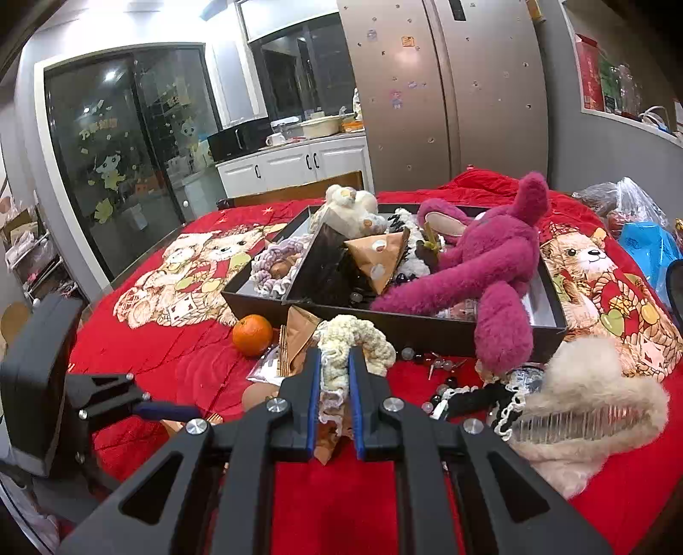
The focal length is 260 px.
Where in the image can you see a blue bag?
[644, 247]

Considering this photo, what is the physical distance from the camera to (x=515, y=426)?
110 millimetres

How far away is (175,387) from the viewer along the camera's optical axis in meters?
0.209

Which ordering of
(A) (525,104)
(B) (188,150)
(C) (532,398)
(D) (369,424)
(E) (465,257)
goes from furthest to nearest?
(B) (188,150) → (A) (525,104) → (E) (465,257) → (C) (532,398) → (D) (369,424)

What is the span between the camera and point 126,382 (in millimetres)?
154

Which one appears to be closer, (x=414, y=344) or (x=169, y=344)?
(x=414, y=344)

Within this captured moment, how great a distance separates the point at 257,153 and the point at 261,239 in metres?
1.647

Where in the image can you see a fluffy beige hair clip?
[589,410]

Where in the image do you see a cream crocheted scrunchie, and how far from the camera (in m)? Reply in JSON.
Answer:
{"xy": [354, 337], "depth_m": 0.141}

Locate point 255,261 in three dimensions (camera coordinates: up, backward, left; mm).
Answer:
(25, -262, 81)

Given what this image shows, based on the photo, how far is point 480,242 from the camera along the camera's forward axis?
19.1 cm

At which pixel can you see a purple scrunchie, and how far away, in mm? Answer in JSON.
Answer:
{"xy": [273, 256], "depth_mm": 260}

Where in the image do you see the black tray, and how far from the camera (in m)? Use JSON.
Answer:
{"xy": [427, 331], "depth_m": 0.178}

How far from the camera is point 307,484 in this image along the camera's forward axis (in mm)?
130

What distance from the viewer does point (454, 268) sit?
0.172 m

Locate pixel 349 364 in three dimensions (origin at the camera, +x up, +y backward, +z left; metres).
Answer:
(-0.034, -0.109, -0.007)

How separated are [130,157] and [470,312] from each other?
6.755ft

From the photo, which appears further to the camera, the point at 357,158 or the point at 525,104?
the point at 357,158

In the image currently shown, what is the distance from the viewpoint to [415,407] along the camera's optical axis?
0.078 metres

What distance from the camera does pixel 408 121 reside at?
98.2 centimetres

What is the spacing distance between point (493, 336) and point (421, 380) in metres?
0.074

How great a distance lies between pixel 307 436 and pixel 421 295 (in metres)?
0.133

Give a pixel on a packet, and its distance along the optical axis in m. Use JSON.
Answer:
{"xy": [380, 256], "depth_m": 0.202}
